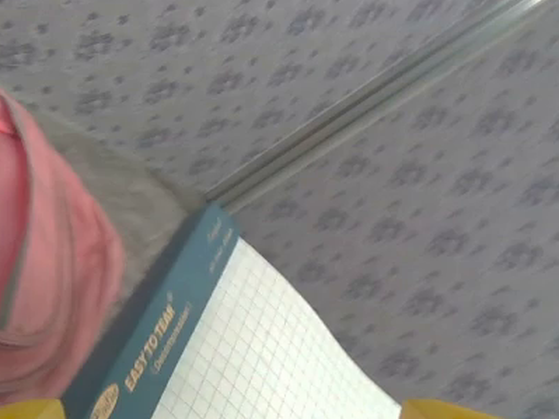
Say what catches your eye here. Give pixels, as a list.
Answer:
- notepad (259, 405)

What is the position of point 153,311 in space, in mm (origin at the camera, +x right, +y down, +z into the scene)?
(-33, 27, 142)

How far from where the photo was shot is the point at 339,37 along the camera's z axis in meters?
0.745

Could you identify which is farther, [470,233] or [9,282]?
[470,233]

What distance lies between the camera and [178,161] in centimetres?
83.7

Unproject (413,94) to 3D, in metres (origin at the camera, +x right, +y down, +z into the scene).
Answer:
(0.196, -0.169, 0.839)

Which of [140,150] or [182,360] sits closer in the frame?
[182,360]

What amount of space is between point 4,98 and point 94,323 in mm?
187

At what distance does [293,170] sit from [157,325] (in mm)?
765

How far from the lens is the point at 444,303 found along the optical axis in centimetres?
73.2

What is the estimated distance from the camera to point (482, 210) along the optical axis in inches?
29.26

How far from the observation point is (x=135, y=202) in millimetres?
703

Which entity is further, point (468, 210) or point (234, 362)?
point (468, 210)

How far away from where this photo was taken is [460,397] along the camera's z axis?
0.689m

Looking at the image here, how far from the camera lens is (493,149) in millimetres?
760

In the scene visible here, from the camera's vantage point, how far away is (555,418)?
2.095ft

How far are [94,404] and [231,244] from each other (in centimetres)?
7.4

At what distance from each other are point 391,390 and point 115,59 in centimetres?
54.2
